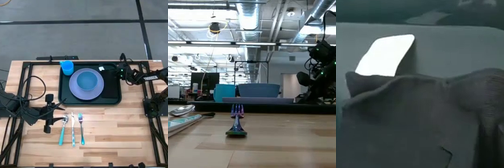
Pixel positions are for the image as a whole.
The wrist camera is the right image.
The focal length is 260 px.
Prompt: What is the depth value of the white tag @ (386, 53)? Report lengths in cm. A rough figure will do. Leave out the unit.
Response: 19

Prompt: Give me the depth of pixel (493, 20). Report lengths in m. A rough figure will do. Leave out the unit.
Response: 0.16

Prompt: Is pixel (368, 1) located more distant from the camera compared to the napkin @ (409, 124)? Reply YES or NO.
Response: YES

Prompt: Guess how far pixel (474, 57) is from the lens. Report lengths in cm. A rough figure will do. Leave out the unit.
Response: 16

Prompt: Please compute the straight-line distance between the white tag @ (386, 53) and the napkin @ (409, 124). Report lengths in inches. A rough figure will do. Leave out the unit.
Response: 3

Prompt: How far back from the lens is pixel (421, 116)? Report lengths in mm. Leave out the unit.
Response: 125

